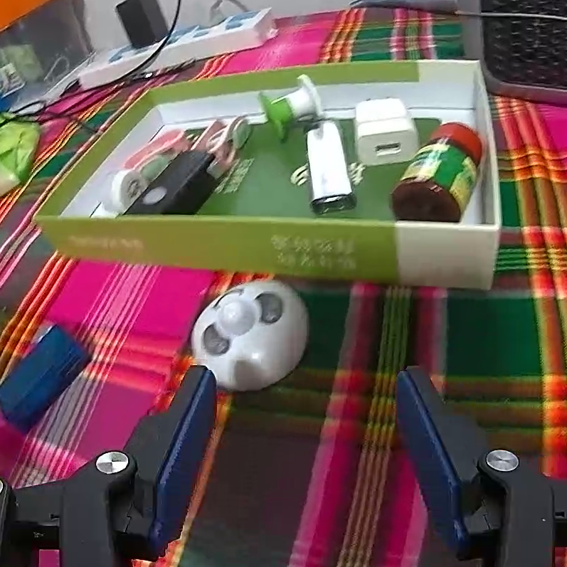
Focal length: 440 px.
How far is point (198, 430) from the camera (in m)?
0.097
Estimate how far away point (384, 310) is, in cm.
16.9
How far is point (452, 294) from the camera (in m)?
0.167
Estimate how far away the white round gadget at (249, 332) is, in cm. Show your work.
Physical size ≈ 3.9 cm
Endpoints: (217, 298), (289, 374)
Apparent size = √((289 − 217)² + (374 − 298)²) = 105 px
Distance from the camera = focal length × physical size / apparent size = 440 × 3.9 / 105 = 16.3 cm
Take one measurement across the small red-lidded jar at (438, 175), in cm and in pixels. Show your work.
Physical size ≈ 2.9 cm
Endpoints: (411, 162), (473, 192)
Apparent size = √((473 − 411)² + (192 − 162)²) = 69 px
